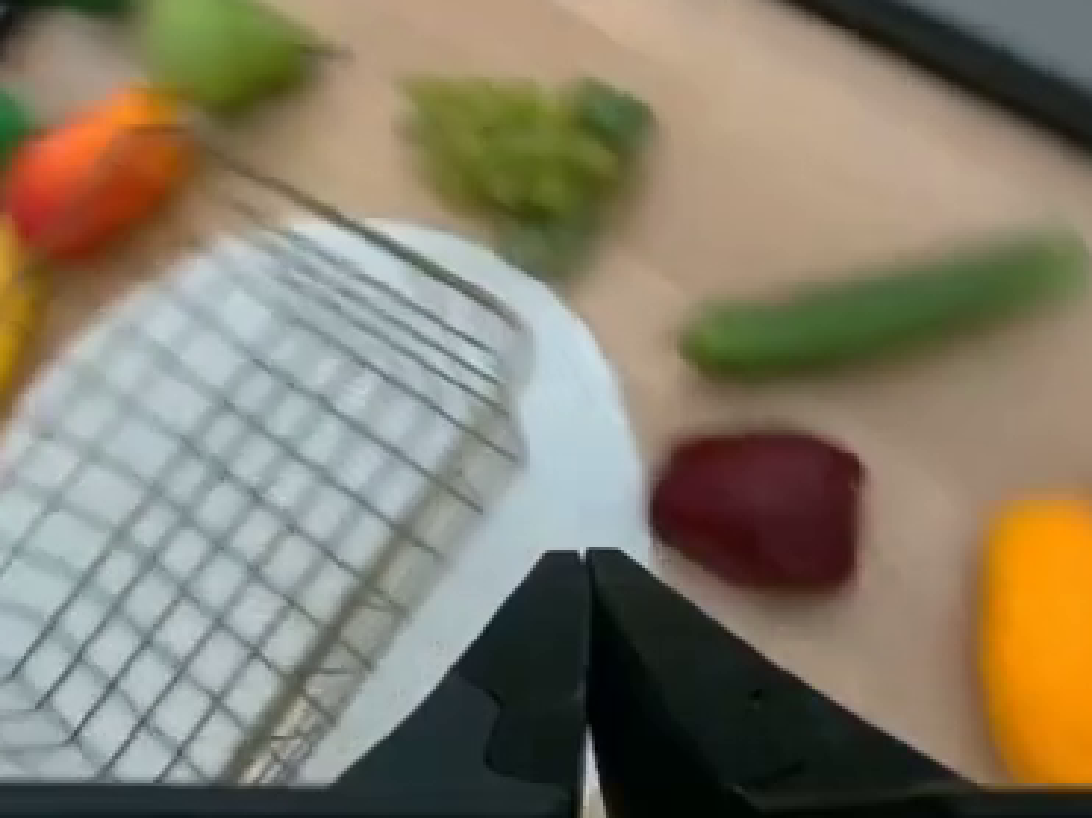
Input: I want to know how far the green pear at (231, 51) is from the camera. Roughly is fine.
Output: approximately 20in
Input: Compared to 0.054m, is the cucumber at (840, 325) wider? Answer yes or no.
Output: no
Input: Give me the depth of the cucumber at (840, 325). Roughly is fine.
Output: approximately 15in
